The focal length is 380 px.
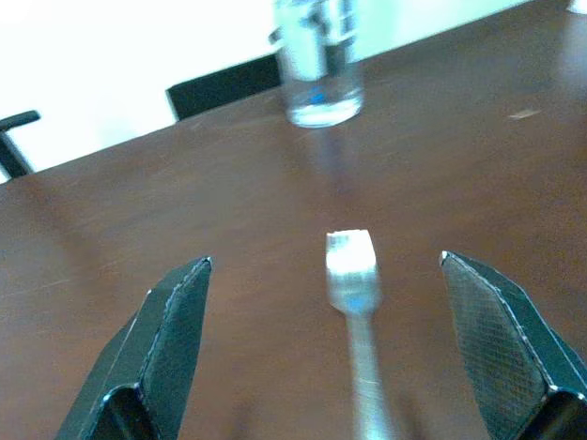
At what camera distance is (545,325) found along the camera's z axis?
0.076 metres

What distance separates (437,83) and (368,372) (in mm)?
352

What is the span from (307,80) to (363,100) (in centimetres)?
10.0

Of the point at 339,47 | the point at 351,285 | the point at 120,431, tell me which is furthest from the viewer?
the point at 339,47

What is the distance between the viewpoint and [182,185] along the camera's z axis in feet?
1.178

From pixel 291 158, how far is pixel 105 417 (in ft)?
1.009

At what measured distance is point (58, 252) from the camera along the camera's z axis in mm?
314

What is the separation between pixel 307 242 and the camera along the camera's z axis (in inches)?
10.35

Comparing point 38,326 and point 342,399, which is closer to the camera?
point 342,399

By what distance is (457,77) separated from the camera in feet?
1.395

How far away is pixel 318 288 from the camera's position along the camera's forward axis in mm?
228

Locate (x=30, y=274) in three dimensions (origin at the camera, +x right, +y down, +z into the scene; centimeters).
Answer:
(-20.2, 4.2, 29.6)

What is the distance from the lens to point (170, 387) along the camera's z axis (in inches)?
3.02

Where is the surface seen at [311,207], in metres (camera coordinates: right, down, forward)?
(0.013, -0.009, 0.293)

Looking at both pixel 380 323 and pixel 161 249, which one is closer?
pixel 380 323

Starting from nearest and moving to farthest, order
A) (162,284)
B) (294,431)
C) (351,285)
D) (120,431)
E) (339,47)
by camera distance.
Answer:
(120,431) < (162,284) < (294,431) < (351,285) < (339,47)

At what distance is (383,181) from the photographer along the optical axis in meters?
0.301

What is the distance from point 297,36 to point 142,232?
0.674ft

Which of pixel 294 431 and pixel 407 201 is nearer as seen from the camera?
pixel 294 431

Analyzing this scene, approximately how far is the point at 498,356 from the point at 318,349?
127 mm

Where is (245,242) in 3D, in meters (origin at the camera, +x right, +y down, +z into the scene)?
(-0.034, 0.016, 0.277)

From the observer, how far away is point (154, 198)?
35.1 centimetres

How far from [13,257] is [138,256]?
11.9 centimetres
